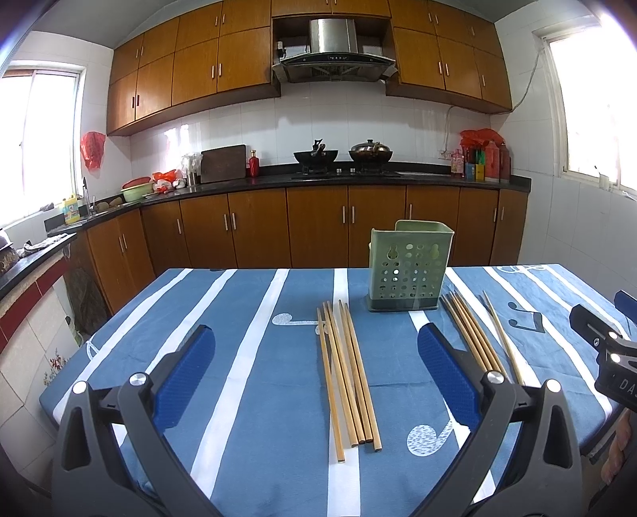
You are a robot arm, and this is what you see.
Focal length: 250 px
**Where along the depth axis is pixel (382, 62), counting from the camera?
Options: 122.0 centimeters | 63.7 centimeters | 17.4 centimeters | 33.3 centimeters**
122.0 centimeters

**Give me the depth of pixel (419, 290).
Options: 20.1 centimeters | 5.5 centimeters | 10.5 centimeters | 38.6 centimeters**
38.6 centimeters

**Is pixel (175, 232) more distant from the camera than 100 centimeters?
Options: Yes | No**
Yes

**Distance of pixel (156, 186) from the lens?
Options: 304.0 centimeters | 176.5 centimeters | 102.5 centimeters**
176.5 centimeters

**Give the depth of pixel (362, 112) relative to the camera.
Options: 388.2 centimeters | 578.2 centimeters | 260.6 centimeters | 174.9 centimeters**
174.9 centimeters

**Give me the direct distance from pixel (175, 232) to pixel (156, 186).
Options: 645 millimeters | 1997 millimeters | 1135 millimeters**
645 millimeters

